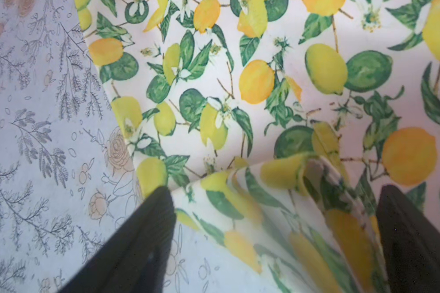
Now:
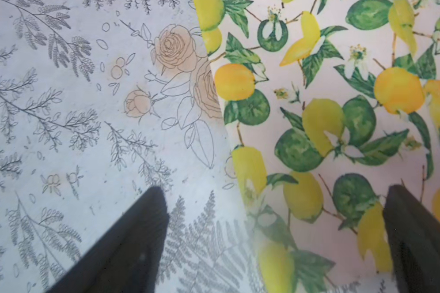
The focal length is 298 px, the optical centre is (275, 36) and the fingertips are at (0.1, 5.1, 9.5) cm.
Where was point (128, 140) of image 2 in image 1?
[93, 242]
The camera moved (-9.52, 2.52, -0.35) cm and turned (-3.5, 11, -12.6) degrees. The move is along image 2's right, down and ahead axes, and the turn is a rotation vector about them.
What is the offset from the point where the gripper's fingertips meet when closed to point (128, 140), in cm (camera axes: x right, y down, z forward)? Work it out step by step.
In image 1: (93, 242)
Lens distortion: small
With the camera's turn undone = (93, 242) rotated by (3.5, -11, 12.6) degrees = (-34, 192)
Disparity in x = -34 − 128 = -162 px
Pixels from centre = -34 − 275 = -309 px
Depth = (focal length × move right − pixels from centre × move ahead) ÷ disparity = (298 × (-9.52) − (-309) × (-0.35)) ÷ (-162) = (-2836.96 − 108.15) ÷ (-162) = -2945.11 ÷ (-162) = 18.2 cm
Right of the camera ≈ -9.0 cm
Down from the camera ≈ 5.9 cm
From the fingertips = (right, down, depth) − fingertips = (-9.0, 5.9, 18.2) − (0.1, 5.1, 9.5) = (-9.1, 0.8, 8.7) cm
Would the fingertips close on that exact spot? no
